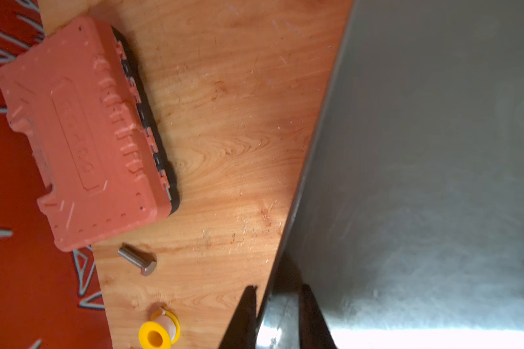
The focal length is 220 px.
> Regarding the picture, is the orange case at (72, 91) down or up from the bolt?
up
> Need to move the gripper toward the orange case at (72, 91) — which way sideways should it go?
left
> Tell me which way the bolt should move sideways to be centred in the frame.
right
